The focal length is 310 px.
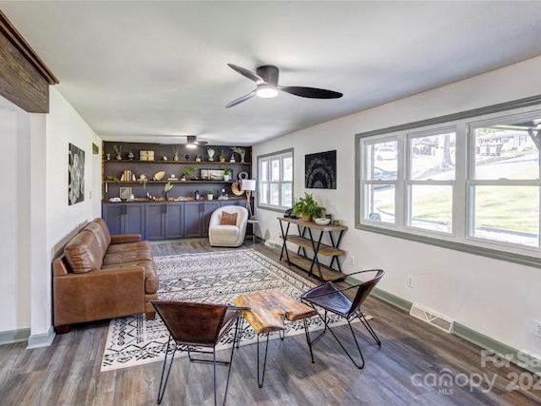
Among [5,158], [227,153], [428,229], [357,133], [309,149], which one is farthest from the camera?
[227,153]

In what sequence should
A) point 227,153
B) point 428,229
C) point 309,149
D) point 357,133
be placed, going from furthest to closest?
point 227,153 > point 309,149 > point 357,133 > point 428,229

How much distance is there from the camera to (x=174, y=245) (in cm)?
706

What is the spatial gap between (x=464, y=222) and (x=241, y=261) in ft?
12.1

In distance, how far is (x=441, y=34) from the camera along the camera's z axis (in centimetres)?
198

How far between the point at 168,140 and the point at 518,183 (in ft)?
21.1

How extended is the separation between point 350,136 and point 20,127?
377 centimetres

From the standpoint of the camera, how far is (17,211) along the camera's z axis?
9.23 feet

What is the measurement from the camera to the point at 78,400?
6.76 ft

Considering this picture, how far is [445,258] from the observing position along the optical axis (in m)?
3.07

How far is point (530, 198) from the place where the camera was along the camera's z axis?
245cm

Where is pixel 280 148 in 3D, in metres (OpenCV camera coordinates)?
(0.20, -1.15, 6.56)

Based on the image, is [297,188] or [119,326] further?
[297,188]

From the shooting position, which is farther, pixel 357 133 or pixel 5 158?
pixel 357 133

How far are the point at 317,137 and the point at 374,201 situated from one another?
5.39 ft

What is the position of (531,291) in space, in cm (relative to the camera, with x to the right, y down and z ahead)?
(203, 69, 237)

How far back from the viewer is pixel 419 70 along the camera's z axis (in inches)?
103

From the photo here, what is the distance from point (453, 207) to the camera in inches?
120

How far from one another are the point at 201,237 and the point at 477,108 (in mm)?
6385

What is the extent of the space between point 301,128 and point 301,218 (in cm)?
161

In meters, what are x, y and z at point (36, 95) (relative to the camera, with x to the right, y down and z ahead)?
(-1.90, -0.87, 2.53)

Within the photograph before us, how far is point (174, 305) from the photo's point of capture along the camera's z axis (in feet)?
6.23

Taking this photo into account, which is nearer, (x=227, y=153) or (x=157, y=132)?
(x=157, y=132)
